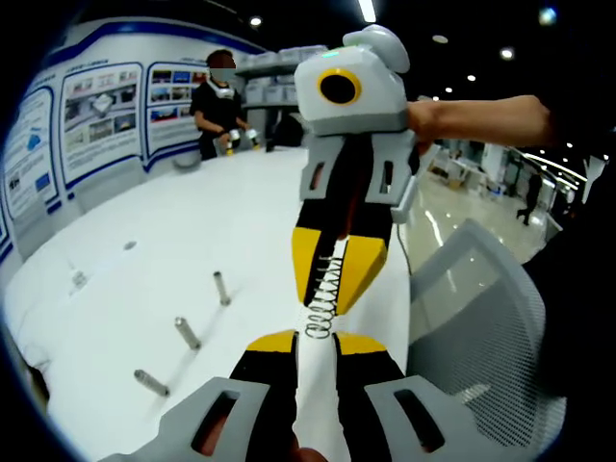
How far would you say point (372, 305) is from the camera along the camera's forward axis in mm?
290

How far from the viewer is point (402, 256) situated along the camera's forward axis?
404 mm

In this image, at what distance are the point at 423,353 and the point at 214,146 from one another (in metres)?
1.561

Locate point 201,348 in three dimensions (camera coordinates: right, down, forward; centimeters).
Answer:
(-13.8, 14.2, 20.1)

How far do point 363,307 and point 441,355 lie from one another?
14.1 centimetres

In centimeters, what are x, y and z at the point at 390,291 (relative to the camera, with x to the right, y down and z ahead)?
(13.3, 9.3, 31.8)

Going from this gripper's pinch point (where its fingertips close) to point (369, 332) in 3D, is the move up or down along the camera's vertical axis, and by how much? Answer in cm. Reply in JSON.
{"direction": "down", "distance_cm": 7.2}

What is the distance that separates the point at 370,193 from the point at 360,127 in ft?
0.173

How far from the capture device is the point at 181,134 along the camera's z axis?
1.831 metres

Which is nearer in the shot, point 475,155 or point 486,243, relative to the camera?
point 486,243

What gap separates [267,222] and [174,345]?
347mm

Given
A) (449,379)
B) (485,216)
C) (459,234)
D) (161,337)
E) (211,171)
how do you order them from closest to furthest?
(449,379) < (161,337) < (459,234) < (211,171) < (485,216)

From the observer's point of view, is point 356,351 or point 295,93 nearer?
point 356,351

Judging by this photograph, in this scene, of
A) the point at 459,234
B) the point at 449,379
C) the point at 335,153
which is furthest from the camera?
the point at 459,234

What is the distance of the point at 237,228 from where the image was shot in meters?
0.455

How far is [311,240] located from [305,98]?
0.096 m

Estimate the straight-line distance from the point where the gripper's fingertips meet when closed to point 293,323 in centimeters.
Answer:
15.4

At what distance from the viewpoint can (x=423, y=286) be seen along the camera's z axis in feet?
1.043

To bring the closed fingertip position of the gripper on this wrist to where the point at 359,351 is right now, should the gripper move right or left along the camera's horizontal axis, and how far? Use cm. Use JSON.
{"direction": "right", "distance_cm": 1.8}

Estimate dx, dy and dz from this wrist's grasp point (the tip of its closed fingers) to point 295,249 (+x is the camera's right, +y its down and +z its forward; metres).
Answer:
(-0.014, -0.050, 0.013)

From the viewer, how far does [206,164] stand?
3.485 feet

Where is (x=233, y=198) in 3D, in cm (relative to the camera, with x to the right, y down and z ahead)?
(-24.6, -11.8, 60.4)

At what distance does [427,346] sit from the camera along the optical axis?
0.230 meters

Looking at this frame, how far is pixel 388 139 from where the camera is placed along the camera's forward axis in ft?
0.409

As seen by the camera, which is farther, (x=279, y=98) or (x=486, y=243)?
(x=279, y=98)

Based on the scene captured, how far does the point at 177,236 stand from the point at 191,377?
1.108 feet

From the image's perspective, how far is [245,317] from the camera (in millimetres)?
256
